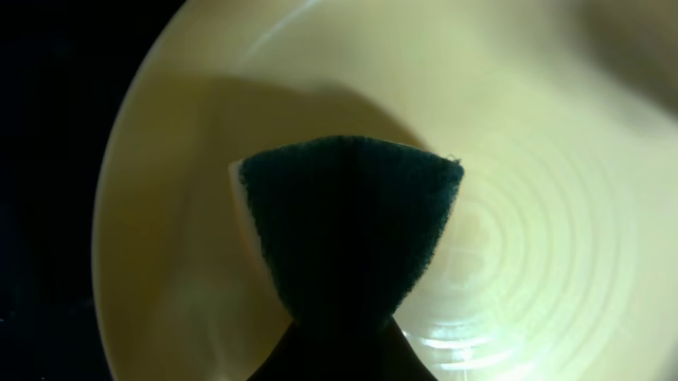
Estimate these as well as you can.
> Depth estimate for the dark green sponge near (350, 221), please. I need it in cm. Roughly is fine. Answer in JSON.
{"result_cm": 7}
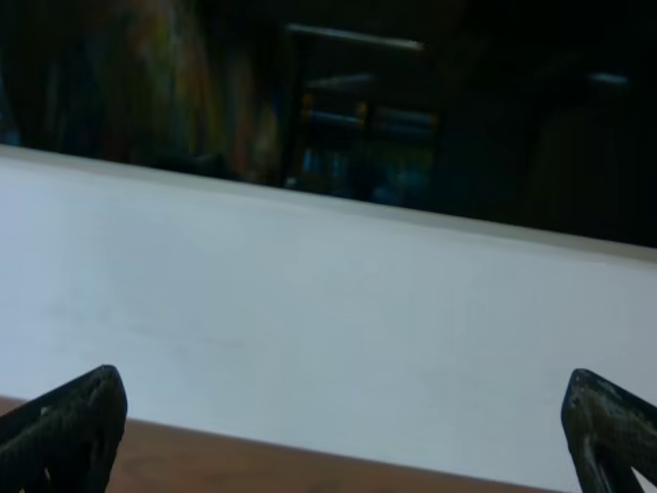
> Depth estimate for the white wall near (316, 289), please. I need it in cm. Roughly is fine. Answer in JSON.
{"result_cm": 62}
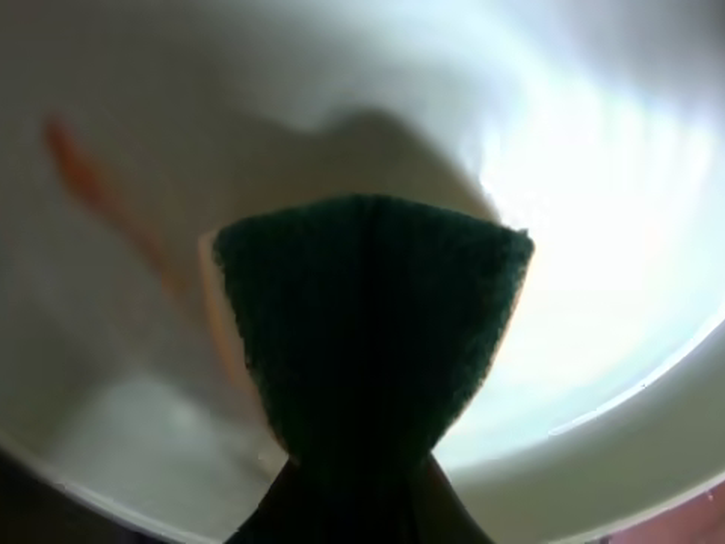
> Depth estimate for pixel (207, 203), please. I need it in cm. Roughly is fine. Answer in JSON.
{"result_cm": 10}
